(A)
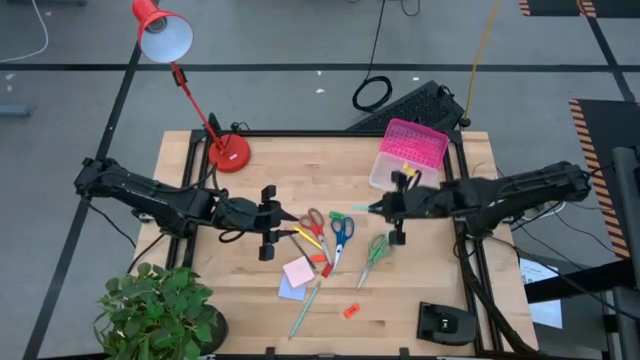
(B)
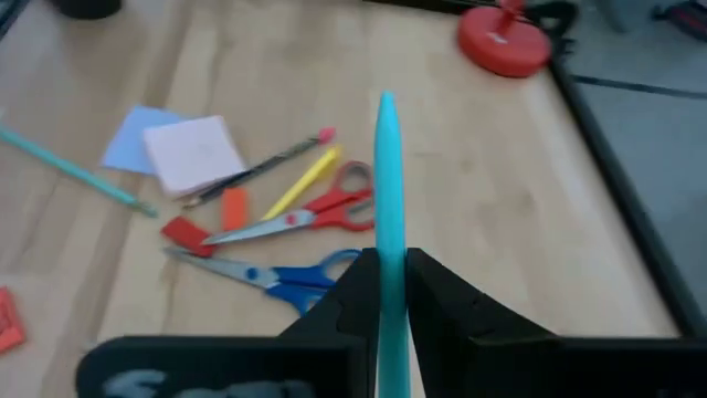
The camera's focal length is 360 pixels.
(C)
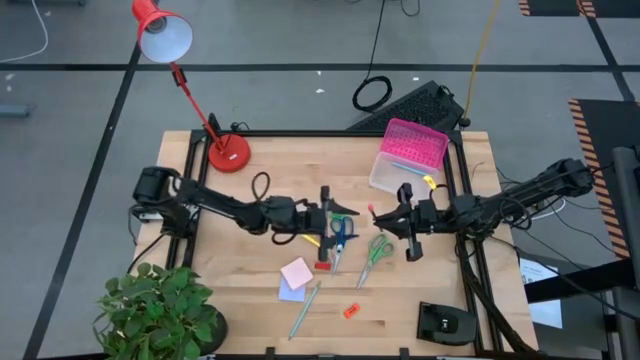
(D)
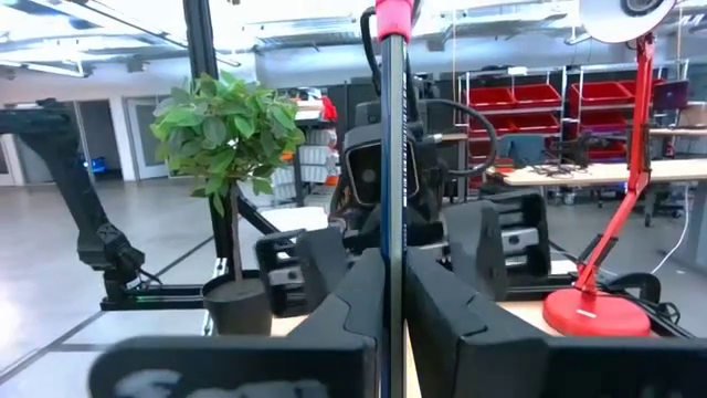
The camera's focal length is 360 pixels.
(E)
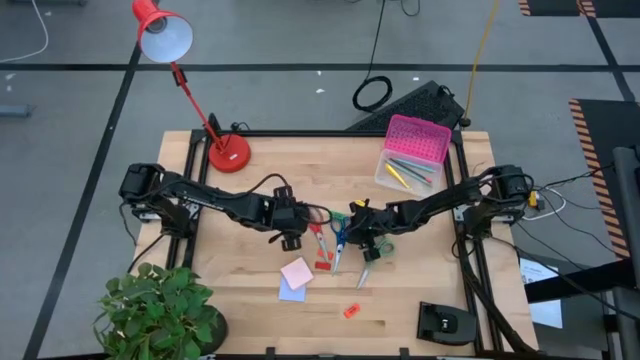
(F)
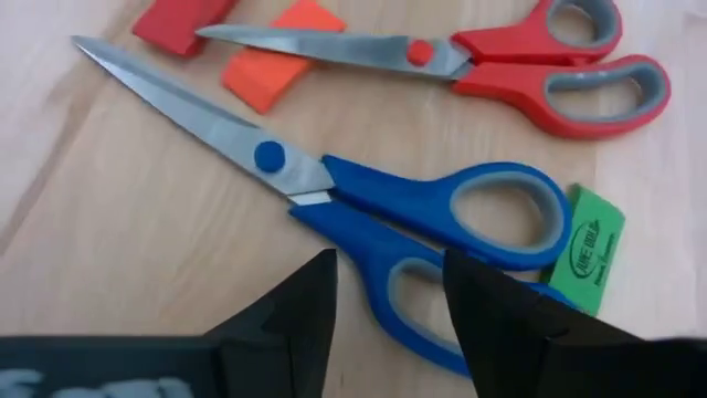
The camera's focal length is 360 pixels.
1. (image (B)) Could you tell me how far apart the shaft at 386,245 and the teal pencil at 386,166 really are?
2.3 centimetres
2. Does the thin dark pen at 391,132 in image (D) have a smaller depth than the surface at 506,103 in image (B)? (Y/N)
Y
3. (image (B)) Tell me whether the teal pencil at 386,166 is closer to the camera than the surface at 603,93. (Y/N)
Y
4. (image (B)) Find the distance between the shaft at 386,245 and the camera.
10.3 centimetres
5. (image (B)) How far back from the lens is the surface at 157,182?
34.1 centimetres
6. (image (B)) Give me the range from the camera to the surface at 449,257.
35.9 centimetres
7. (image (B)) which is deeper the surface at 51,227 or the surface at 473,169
the surface at 473,169
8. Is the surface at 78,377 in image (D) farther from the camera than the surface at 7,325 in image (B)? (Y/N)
Y
